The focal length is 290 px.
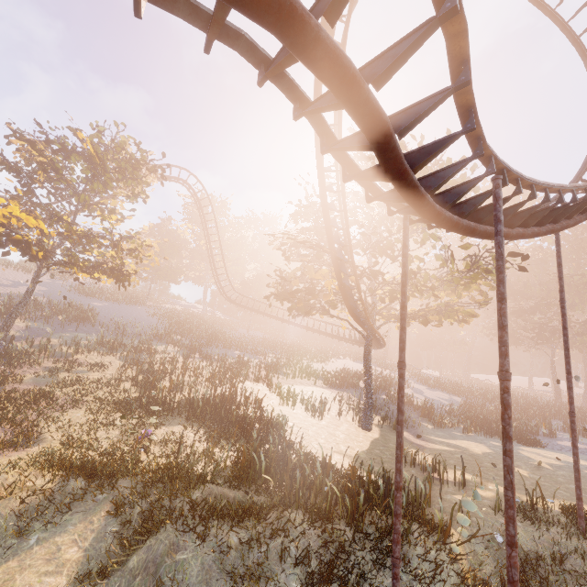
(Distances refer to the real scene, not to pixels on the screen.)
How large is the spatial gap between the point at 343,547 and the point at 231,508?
310cm

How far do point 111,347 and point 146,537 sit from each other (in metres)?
21.1

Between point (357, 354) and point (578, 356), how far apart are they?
55.2 metres

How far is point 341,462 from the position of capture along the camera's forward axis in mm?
13852

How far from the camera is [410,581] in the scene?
7.10m

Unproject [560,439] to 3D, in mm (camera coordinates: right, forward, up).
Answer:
(23158, 25422, -12671)

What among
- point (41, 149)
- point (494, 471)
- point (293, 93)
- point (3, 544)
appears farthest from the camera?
point (41, 149)

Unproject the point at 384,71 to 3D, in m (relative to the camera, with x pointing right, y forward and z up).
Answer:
(1.08, 3.46, 2.61)

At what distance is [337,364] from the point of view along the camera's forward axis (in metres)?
43.1

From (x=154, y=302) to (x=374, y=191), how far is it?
61.4 meters

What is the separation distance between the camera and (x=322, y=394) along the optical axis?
2488 cm

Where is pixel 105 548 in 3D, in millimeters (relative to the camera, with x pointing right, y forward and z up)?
(-4633, 7250, -6310)

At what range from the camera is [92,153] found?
18.1 m

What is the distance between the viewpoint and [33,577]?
6355 millimetres

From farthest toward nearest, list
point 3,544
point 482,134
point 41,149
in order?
1. point 41,149
2. point 3,544
3. point 482,134

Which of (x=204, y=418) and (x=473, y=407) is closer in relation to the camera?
(x=204, y=418)

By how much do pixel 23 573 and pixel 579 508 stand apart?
1554 centimetres

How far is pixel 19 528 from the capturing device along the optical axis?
7086 mm

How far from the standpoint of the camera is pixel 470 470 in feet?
49.6

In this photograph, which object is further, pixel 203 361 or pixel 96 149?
pixel 203 361

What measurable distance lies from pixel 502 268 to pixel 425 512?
846 centimetres

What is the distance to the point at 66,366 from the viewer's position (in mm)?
18828

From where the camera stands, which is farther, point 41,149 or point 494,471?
point 41,149
